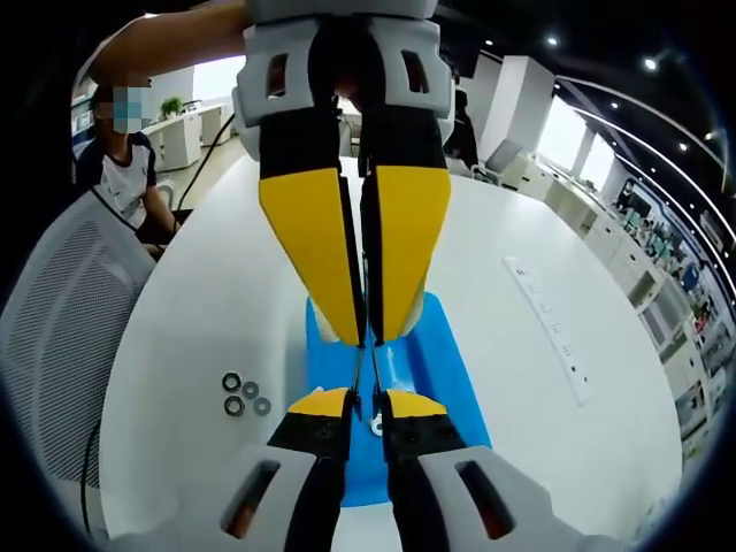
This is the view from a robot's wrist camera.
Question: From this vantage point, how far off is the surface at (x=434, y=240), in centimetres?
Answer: Looks like 6.3 cm.

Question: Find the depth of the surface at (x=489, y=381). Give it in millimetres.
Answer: Its depth is about 225 mm.

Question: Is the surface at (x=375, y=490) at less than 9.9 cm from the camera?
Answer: no

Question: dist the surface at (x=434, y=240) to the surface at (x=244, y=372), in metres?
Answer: My estimate is 0.206 m.

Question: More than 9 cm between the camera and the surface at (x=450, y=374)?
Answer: yes

